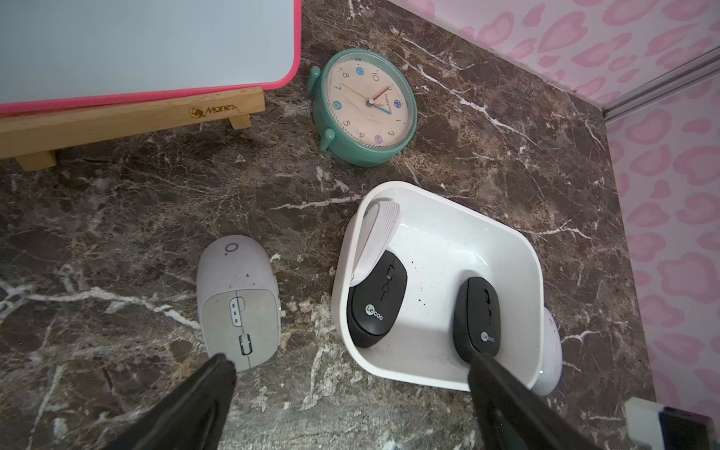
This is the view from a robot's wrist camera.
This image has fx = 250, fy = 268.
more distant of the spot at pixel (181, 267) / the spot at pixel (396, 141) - the spot at pixel (396, 141)
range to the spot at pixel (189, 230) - 23.0 cm
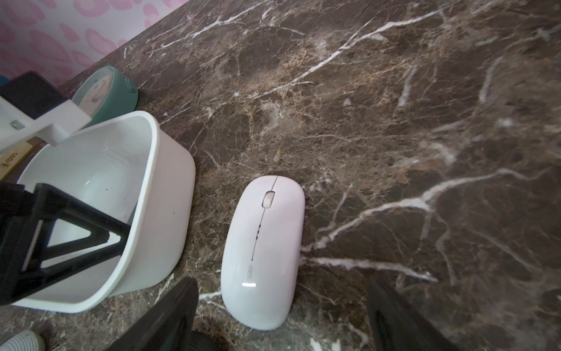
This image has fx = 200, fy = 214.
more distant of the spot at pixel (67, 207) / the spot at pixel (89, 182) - the spot at pixel (89, 182)
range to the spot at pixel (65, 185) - 27.9 cm
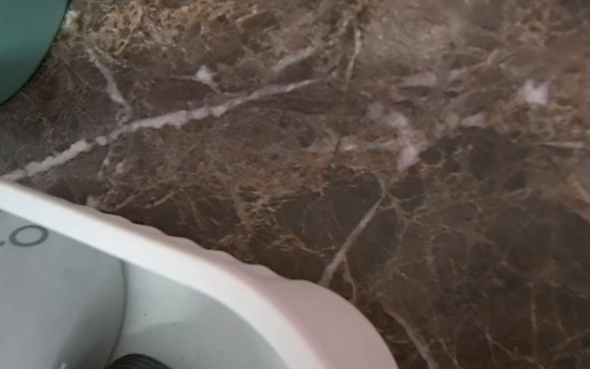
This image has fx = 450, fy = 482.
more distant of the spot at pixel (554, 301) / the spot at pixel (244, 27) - the spot at pixel (244, 27)
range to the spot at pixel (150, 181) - 19.8 cm
